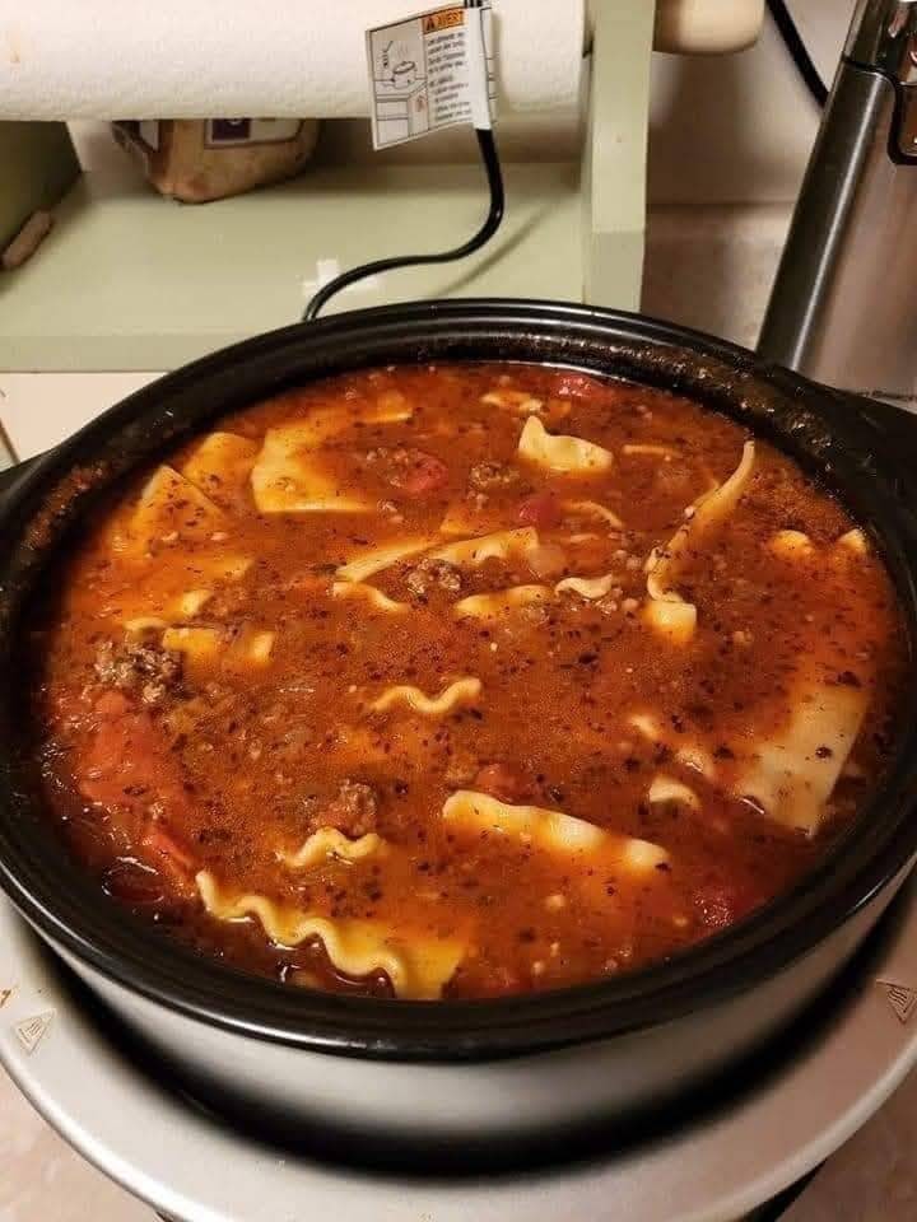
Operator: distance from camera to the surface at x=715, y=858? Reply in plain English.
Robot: The depth is 41.9 centimetres.
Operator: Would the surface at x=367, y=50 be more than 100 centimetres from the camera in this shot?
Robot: Nope.
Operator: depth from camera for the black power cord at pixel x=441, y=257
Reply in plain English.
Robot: Maybe 67.9 centimetres.
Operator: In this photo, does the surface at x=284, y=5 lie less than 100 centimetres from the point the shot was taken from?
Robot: Yep.
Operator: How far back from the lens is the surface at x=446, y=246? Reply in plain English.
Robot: 69.6 centimetres.
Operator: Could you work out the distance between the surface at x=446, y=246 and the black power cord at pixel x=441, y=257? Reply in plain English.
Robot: Close to 1.9 centimetres.
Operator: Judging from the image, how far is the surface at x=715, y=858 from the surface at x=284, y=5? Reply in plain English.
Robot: My estimate is 34.3 centimetres.
